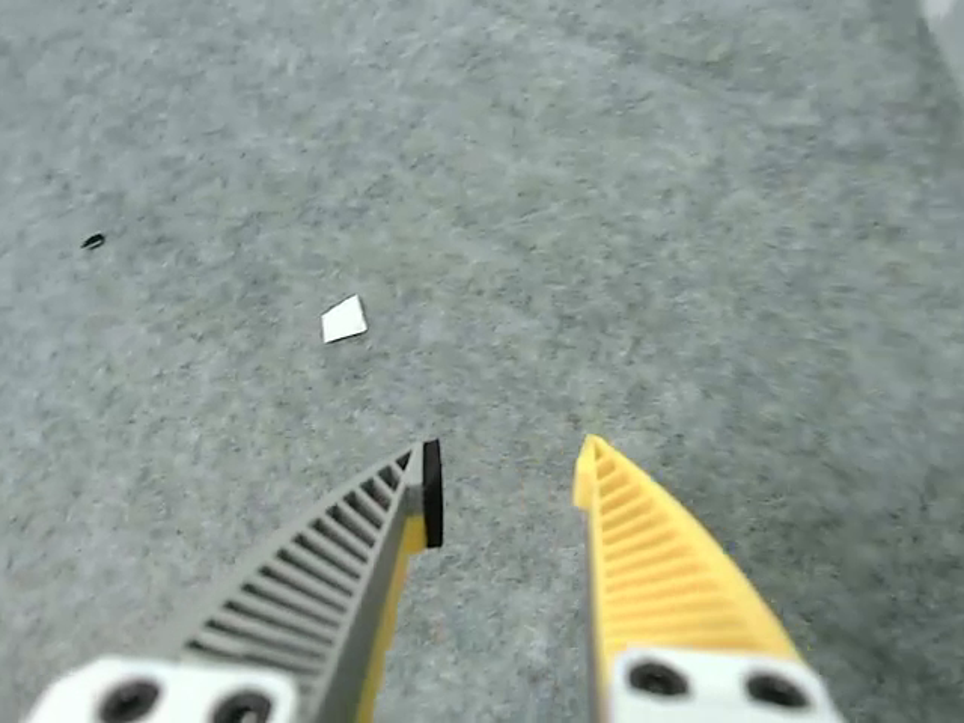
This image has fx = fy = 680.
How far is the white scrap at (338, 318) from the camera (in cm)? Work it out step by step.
Physical size ≈ 1.4 cm
Edge pixels: (321, 324), (363, 312)
Apparent size = sqrt((363 - 321)^2 + (324 - 312)^2) = 44 px
Depth = focal length * physical size / apparent size = 680 * 1.4 / 44 = 21.6 cm
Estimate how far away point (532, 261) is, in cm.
21.4
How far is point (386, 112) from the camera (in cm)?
23.8
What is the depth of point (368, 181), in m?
0.23
